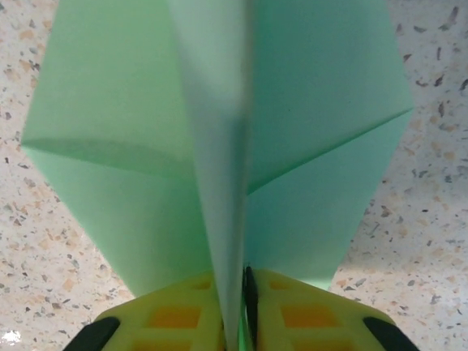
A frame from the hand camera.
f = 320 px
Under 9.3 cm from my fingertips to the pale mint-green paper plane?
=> yes
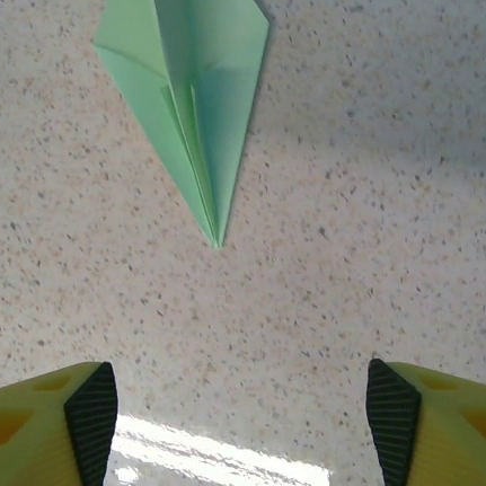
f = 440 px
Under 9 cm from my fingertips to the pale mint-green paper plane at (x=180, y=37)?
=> no
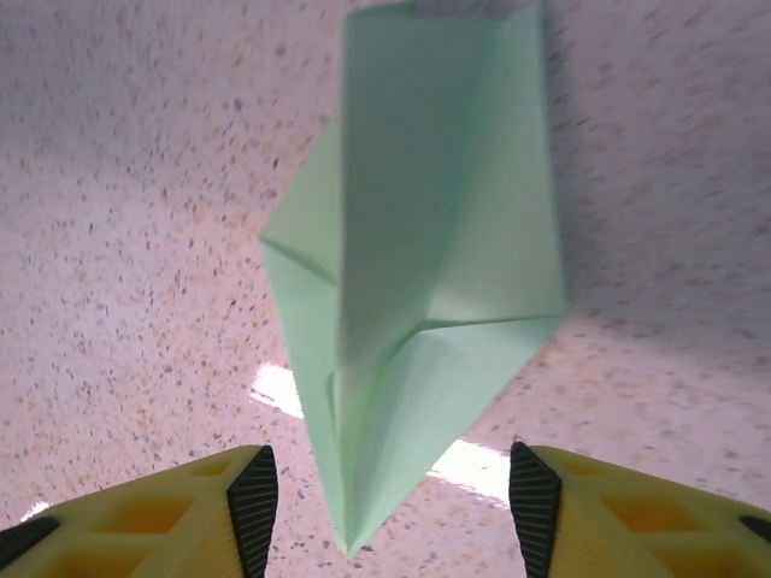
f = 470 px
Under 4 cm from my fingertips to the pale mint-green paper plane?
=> no
